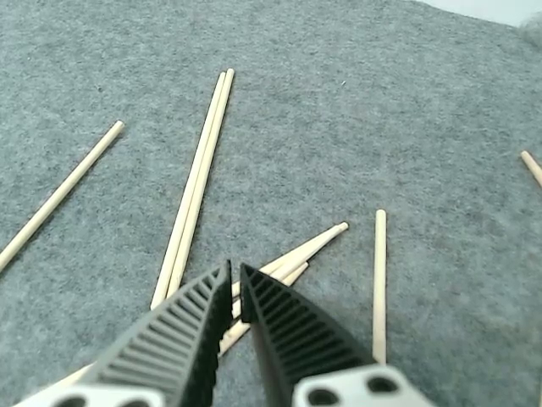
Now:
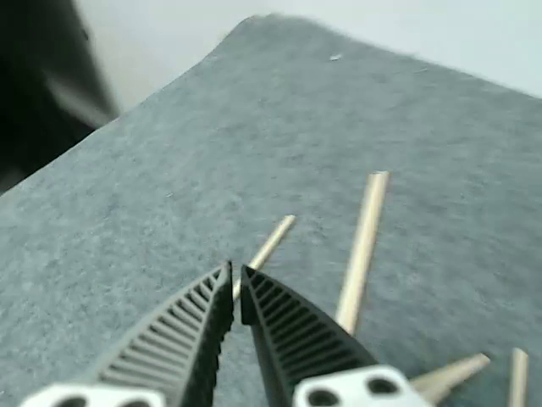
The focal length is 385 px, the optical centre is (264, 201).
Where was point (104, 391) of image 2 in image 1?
on the gripper
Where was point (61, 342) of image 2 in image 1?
out of view
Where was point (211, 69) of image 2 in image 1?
out of view
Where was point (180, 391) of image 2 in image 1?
on the gripper
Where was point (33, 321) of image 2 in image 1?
out of view
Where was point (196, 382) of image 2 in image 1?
on the gripper
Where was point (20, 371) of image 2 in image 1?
out of view
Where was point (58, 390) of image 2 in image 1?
on the gripper
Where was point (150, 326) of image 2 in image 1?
on the gripper
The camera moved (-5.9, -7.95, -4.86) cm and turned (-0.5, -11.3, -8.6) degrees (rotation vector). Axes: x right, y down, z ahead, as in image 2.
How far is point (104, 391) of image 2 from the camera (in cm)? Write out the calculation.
In image 1: it moves with the camera, so can't triangulate
Depth: about 7.3 cm
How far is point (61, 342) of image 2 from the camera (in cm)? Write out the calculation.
In image 1: out of view, so can't triangulate
Depth: about 28.2 cm
